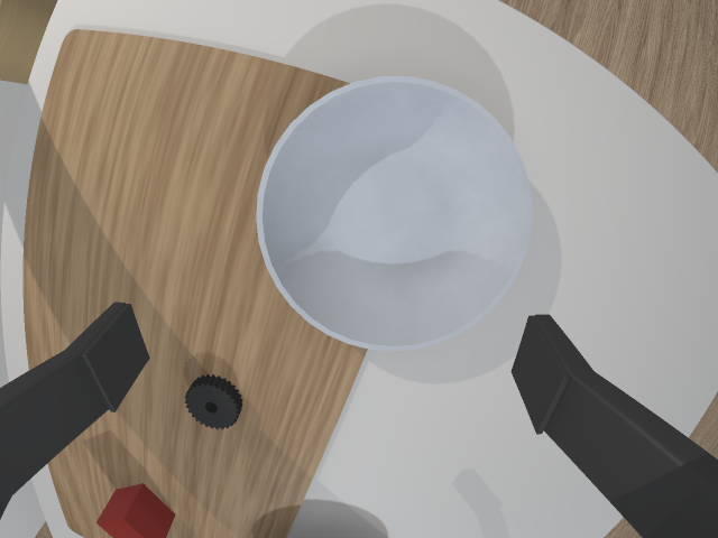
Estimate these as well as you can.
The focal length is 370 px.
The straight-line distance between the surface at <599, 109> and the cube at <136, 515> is 46.2 cm.
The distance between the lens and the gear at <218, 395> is 21.3 cm.
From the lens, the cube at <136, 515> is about 22.4 cm away.
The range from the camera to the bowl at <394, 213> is 19.4 cm.
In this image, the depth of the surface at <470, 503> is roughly 27.0 cm.
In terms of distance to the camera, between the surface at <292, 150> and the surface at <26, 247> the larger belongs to the surface at <26, 247>.
